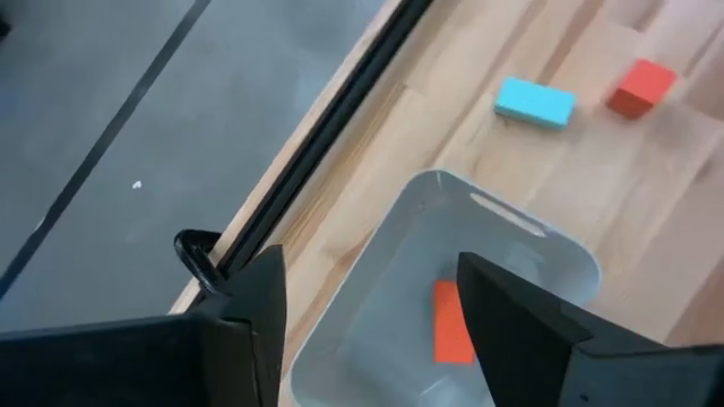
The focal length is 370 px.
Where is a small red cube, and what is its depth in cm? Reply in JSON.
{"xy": [641, 87], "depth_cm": 28.1}
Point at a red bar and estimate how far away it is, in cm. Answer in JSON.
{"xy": [453, 322], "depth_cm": 28.2}
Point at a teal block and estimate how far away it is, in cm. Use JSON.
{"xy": [536, 102], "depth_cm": 31.3}
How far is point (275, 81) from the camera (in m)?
1.438
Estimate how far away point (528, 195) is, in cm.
31.5
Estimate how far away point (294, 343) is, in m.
0.341
